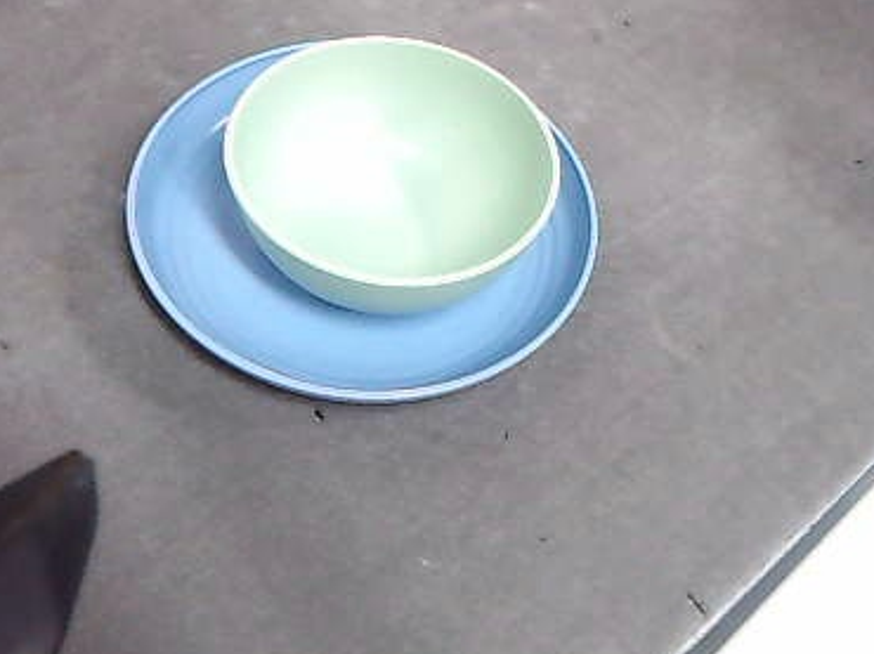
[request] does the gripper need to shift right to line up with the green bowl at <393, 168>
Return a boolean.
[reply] false
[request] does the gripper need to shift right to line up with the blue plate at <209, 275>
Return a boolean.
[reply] false
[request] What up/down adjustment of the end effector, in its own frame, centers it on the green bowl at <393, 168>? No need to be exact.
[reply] down 8 cm
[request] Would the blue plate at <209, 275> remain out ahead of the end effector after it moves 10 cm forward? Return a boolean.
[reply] true
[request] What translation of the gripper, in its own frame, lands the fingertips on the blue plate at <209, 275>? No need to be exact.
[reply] left 12 cm, down 11 cm, forward 30 cm
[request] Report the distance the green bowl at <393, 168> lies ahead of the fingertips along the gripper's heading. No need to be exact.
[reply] 37 cm
